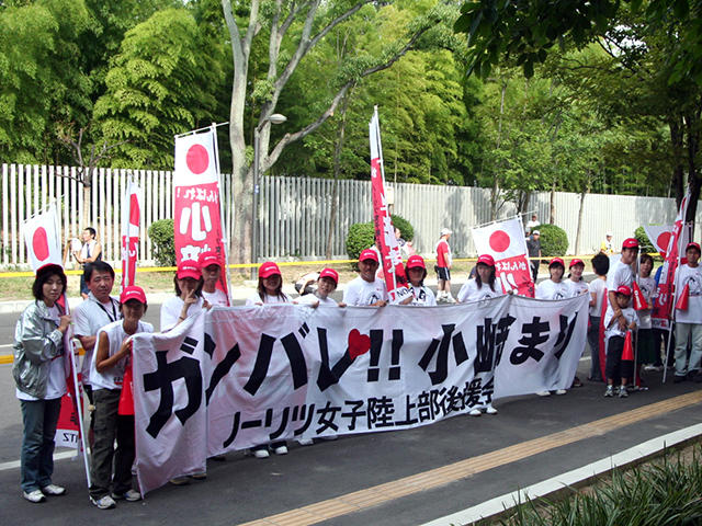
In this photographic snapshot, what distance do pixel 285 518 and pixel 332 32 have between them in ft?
80.5

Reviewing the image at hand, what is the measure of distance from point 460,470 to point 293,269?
745 inches

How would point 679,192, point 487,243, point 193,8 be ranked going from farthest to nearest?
point 193,8
point 679,192
point 487,243

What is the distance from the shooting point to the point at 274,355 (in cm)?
676

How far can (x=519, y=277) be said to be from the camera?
992 cm

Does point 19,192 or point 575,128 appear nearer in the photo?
point 19,192

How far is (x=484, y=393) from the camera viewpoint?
838cm

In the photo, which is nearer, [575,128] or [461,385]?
[461,385]

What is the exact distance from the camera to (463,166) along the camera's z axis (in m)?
38.2

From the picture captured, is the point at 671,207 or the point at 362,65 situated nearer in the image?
the point at 362,65

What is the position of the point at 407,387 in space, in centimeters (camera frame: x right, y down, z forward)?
(57, 126, 775)

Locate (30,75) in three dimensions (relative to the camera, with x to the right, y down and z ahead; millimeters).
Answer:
(-9717, -5697, 23219)

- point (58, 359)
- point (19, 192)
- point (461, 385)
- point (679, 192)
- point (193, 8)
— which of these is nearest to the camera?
point (58, 359)

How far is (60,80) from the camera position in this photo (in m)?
26.4

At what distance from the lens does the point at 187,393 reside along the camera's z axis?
19.5 ft

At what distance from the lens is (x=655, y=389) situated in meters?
9.61

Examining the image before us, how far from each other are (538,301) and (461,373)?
1523 millimetres

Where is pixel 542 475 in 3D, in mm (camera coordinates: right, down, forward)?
(1545, 1713, 6188)

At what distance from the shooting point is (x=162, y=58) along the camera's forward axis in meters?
25.2

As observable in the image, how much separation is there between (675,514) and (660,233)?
7.89m

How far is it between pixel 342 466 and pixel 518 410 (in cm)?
276

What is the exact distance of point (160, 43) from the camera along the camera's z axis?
25.1 meters

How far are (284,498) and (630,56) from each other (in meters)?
10.3
